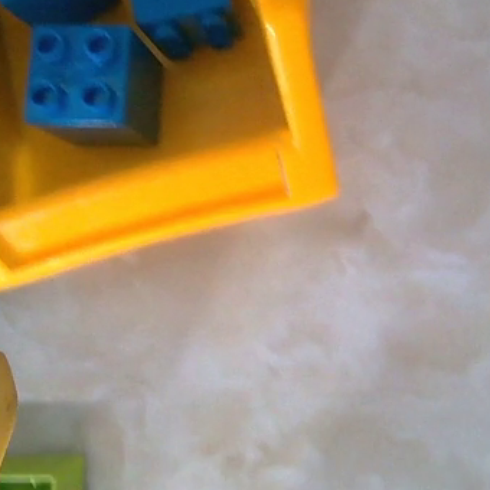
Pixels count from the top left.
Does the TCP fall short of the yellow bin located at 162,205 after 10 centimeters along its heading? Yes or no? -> No
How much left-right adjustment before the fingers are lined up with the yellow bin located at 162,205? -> Left 3.9 centimeters
